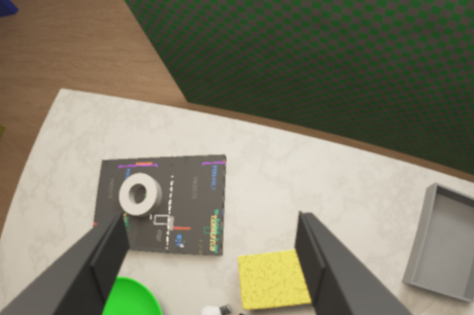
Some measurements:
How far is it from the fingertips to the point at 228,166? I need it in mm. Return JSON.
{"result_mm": 333}
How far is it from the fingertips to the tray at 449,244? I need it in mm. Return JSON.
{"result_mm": 404}
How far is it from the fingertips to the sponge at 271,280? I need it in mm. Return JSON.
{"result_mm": 265}
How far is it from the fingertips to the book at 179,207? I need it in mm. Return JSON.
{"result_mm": 321}
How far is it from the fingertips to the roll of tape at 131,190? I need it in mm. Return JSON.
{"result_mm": 352}
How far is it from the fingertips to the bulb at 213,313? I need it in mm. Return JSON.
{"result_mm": 297}
